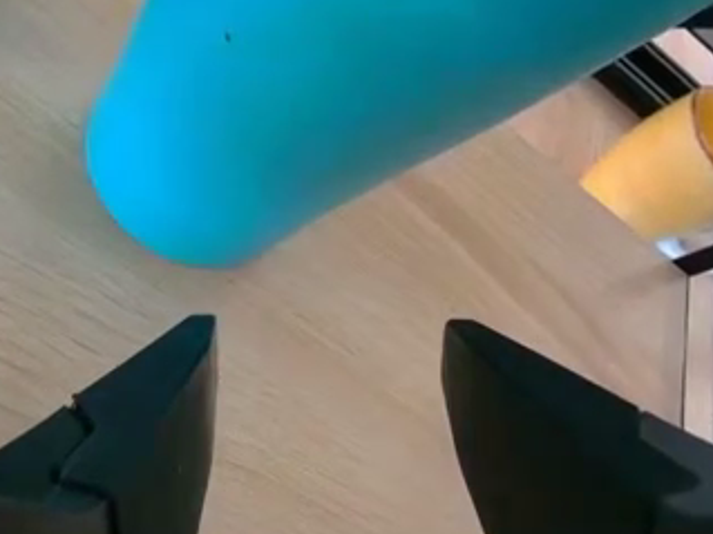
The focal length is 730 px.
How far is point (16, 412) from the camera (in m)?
0.149
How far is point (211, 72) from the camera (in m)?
0.128
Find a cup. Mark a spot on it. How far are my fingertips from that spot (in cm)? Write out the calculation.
Where the fingertips would meet: pixel (335, 348), depth ~ 11.0 cm
Cup: pixel (687, 173), depth ~ 44.8 cm
Ahead = object depth - fingertip depth = 44.8 - 11.0 = 33.8 cm
Right of the fingertips ~ 25.1 cm
Down from the fingertips ~ -5.0 cm
Distance = sqrt(ahead**2 + right**2 + down**2) = sqrt(33.8**2 + 25.1**2 + (-5.0)**2) = 42.4 cm
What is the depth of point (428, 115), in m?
0.115
